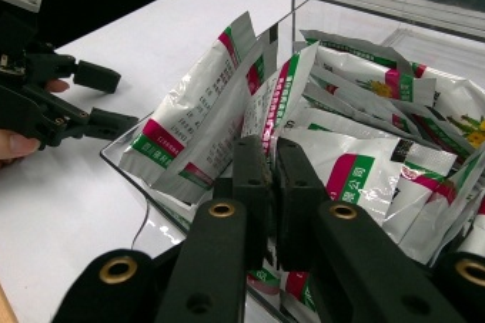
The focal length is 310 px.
> I'd like to know the width of the packet at (176, 120).
A: 0.7in
B: 0.3in
A
> wondering how long the packet at (176, 120) is
A: 2.0in
B: 0.7in
C: 3.2in
D: 1.2in
C
